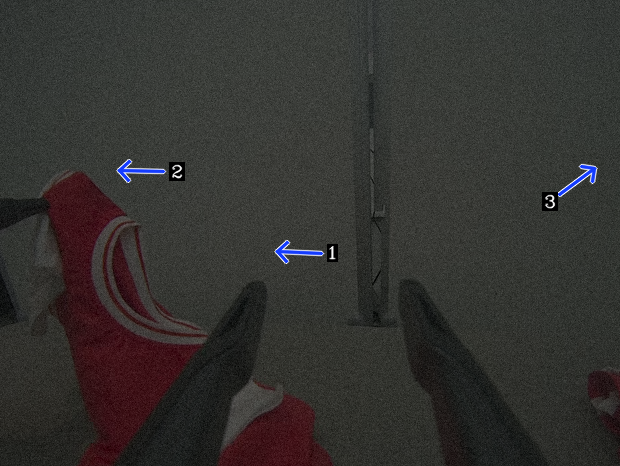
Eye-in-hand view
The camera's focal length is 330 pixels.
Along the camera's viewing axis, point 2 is 30.6 in out.
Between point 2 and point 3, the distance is 38.5 in.
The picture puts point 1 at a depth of 29.6 in.
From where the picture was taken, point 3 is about 23.0 in away.
